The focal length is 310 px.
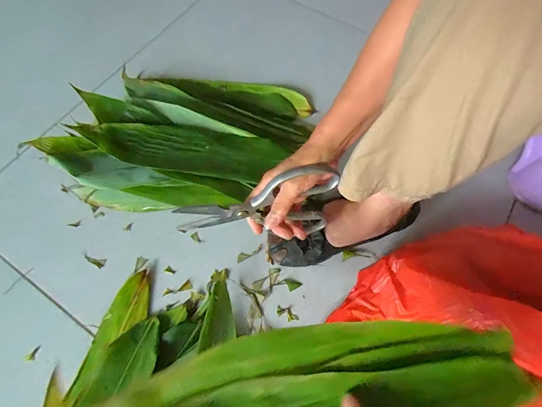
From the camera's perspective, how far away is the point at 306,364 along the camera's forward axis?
0.873ft

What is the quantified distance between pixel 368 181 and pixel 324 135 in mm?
83

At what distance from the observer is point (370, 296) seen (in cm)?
46.8

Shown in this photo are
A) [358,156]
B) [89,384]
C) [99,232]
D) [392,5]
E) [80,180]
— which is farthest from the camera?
[99,232]

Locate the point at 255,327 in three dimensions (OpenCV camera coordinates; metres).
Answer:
(-0.024, 0.183, 0.466)

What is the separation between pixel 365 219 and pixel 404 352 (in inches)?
7.48

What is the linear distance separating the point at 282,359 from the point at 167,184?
0.322m

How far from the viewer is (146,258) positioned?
20.05 inches

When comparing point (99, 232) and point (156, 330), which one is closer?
point (156, 330)

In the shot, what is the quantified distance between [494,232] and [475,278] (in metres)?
0.093

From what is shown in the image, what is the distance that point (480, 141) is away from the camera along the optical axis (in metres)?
0.219

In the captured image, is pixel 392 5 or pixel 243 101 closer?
pixel 392 5

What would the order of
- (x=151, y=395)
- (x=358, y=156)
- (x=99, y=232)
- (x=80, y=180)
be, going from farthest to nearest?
(x=99, y=232), (x=80, y=180), (x=358, y=156), (x=151, y=395)

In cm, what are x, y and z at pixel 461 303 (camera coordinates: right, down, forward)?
(23.2, 12.2, 38.3)

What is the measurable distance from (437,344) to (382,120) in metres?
0.201

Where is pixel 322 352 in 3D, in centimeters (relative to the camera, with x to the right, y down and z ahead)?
(4.5, 12.8, 27.0)

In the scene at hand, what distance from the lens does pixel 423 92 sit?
217 mm

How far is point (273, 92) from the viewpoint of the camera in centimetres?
63.5

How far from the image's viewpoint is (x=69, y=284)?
0.490 metres

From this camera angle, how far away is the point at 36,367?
17.55 inches

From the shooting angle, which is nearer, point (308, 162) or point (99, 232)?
point (308, 162)

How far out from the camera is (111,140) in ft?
1.658

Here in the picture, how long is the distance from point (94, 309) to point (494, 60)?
1.808ft
